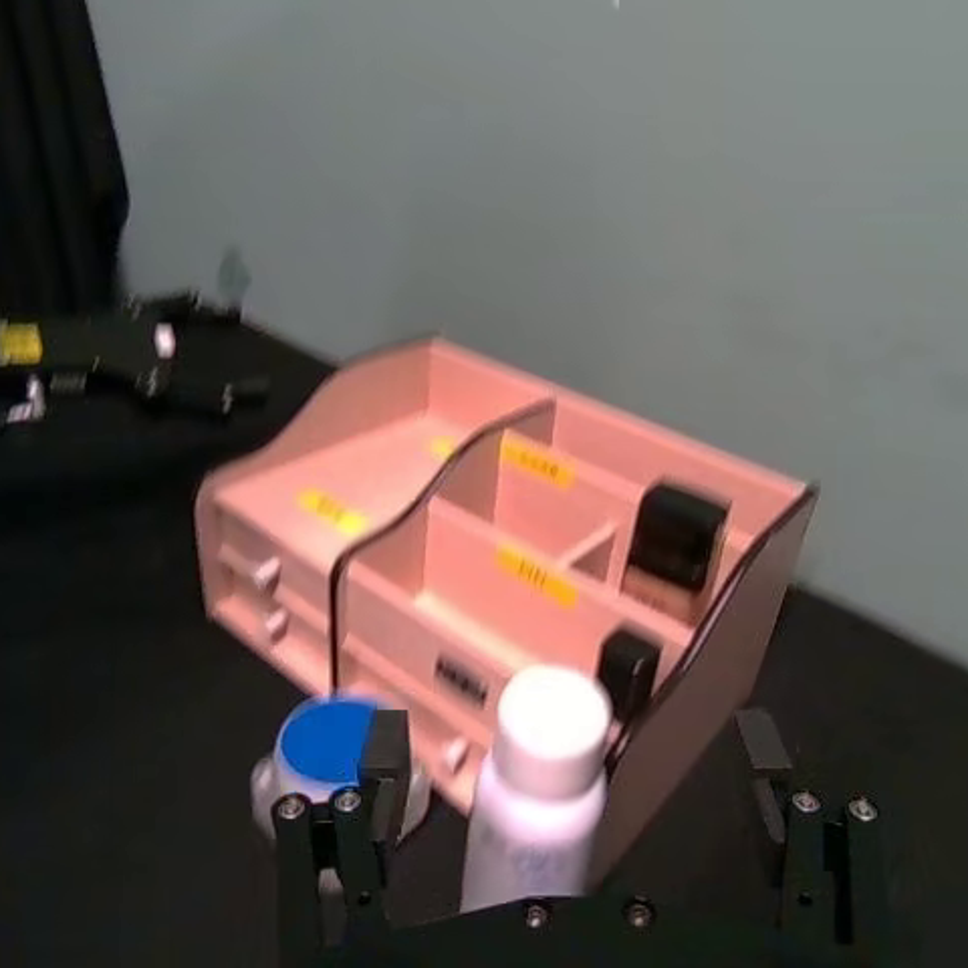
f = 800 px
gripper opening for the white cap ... 32 mm
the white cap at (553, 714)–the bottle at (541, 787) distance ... 22 mm
